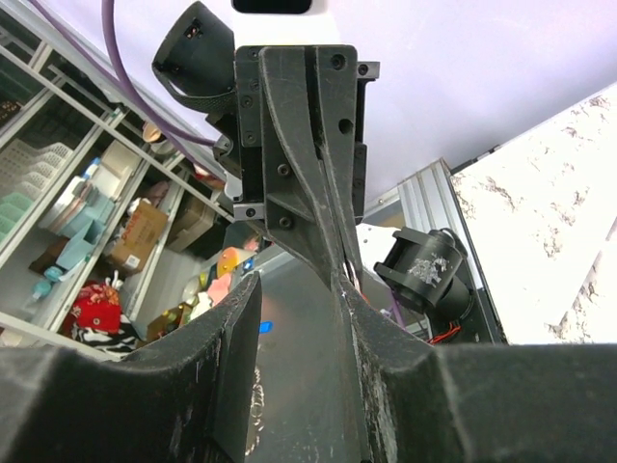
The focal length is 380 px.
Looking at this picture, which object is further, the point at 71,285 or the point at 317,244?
the point at 71,285

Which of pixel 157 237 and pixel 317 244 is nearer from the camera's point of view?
pixel 317 244

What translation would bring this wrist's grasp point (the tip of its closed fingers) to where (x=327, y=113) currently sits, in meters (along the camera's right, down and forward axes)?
(0.014, -0.078, 0.036)

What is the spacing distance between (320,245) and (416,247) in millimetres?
267

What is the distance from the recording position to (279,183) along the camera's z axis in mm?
207

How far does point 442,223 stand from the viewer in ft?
1.994

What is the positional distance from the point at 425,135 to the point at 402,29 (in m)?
0.187

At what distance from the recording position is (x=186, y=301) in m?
2.366

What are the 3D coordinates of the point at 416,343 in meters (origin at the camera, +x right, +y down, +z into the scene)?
(0.023, 0.024, 0.081)

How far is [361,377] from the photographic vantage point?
0.268 ft

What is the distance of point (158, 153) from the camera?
2399mm

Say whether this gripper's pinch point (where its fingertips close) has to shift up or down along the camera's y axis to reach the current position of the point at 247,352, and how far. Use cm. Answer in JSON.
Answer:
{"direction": "down", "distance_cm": 2.0}

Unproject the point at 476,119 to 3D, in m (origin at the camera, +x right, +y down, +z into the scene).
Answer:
(0.276, -0.190, 0.626)

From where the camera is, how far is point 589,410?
3.0cm

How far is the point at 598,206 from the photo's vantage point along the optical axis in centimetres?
42.0

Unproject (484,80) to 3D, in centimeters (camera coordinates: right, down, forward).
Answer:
(26.7, -23.5, 57.7)

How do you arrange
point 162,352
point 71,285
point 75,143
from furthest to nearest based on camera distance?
point 75,143, point 71,285, point 162,352

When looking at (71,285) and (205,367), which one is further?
(71,285)

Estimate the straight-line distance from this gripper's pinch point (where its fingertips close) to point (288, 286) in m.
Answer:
0.655

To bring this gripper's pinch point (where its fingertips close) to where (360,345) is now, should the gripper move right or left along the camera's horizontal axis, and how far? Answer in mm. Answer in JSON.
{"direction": "right", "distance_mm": 17}

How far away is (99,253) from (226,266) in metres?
0.671

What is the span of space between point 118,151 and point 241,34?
2482 millimetres

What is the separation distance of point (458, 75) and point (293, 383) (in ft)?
1.833

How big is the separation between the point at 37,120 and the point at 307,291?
2.351m

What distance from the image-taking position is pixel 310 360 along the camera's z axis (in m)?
0.640

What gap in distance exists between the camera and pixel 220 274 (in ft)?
7.384

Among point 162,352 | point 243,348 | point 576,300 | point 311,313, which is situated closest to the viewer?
point 162,352
